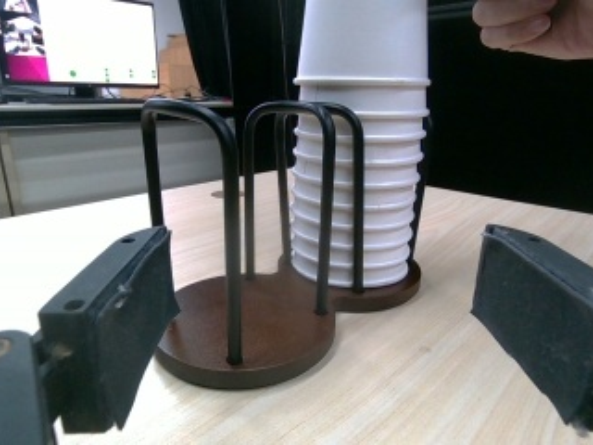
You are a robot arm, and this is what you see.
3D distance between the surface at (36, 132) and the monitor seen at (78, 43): 503 millimeters
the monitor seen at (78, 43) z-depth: 1562 millimeters
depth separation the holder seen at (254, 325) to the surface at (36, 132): 1056 millimeters
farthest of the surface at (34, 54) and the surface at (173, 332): The surface at (34, 54)
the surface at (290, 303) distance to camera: 249 millimeters
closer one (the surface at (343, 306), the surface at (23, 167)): The surface at (343, 306)
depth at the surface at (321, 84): 242 millimeters
